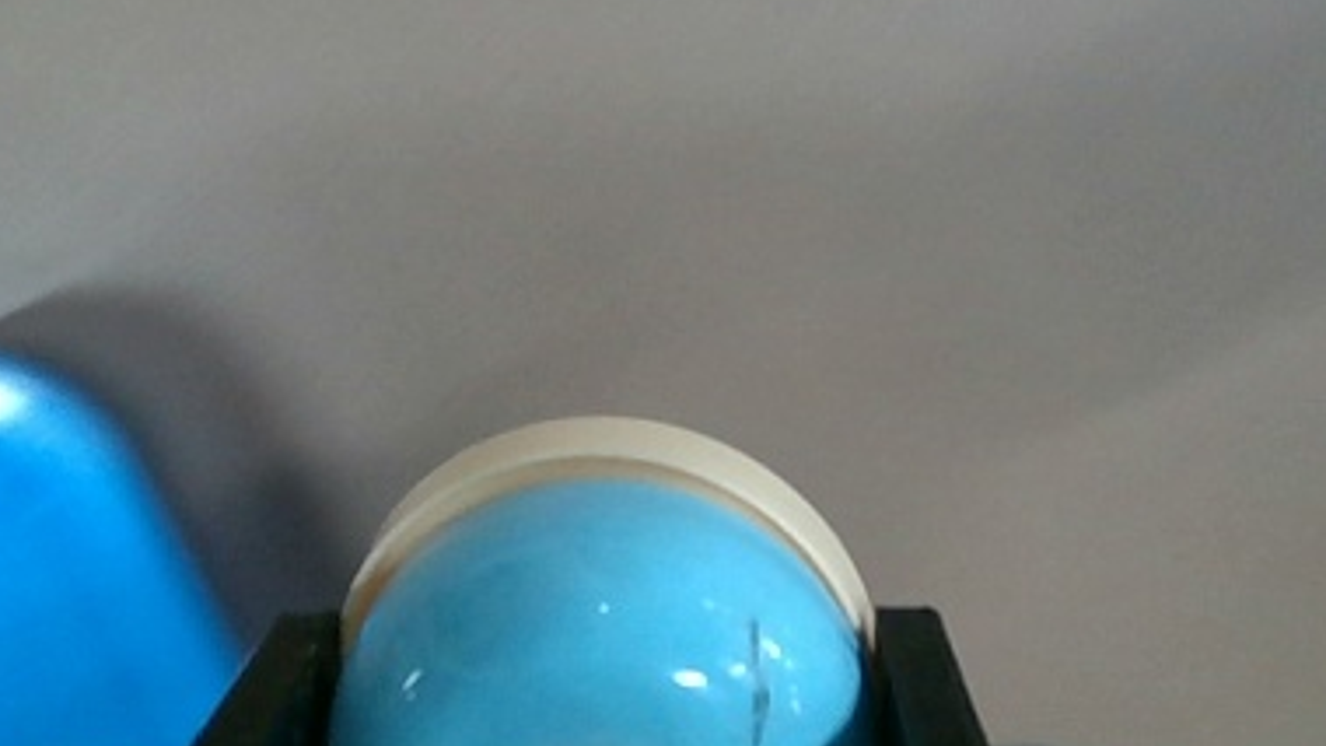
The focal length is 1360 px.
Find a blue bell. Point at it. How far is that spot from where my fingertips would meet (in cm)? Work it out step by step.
Where the fingertips would meet: pixel (604, 667), depth: about 16.4 cm
Blue bell: pixel (600, 733), depth: about 12.7 cm
Ahead = object depth - fingertip depth = 12.7 - 16.4 = -3.7 cm
Right of the fingertips: about 0.2 cm
Down from the fingertips: about -0.7 cm
Distance = sqrt(ahead^2 + right^2 + down^2) = sqrt((-3.7)^2 + 0.2^2 + (-0.7)^2) = 3.8 cm
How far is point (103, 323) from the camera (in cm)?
27.9
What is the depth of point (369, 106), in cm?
27.2
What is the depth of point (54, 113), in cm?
27.3
